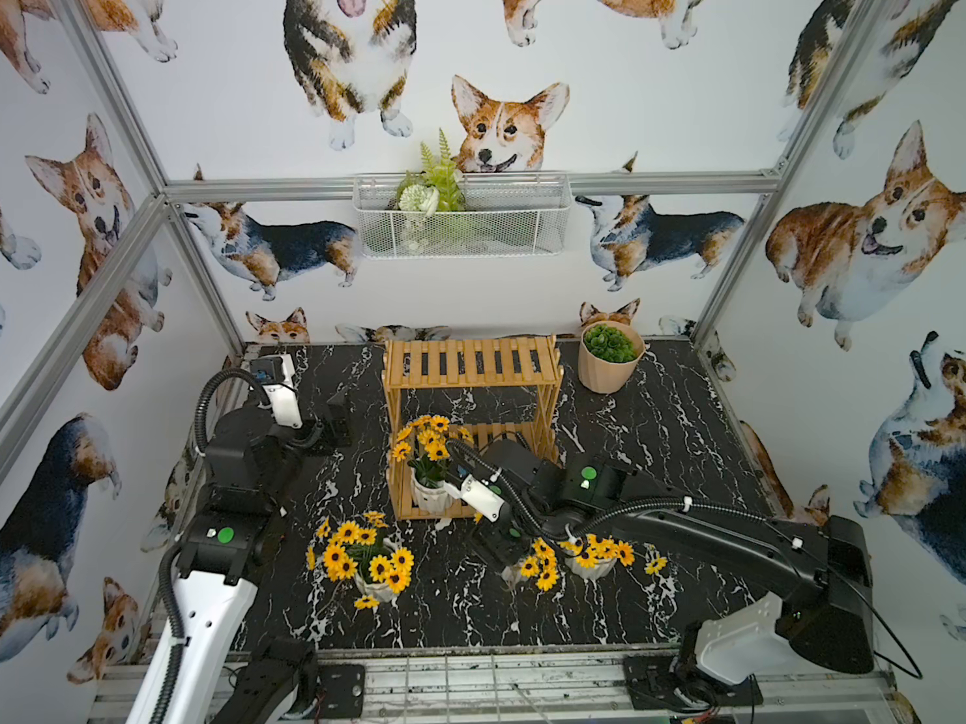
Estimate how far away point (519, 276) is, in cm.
112.9
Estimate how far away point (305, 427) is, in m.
0.604
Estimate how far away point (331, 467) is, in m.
1.014
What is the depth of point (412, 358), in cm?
82.6
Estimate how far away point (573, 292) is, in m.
1.180
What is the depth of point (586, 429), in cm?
107.9
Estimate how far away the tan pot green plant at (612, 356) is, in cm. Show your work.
Edge pixels: (612, 320), (612, 393)
Actual size ~ 16.7 cm
Size in pixels = 393 - 320 = 73 px
Focal length ~ 490 px
Depth = focal length * actual size / size in pixels = 490 * 16.7 / 73 = 112.1 cm
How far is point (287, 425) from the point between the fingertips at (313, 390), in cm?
10.7
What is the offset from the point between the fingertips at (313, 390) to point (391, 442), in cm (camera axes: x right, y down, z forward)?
9.2, 9.3, 16.1
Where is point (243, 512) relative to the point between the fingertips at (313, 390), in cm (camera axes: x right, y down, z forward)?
-2.5, 12.8, -17.9
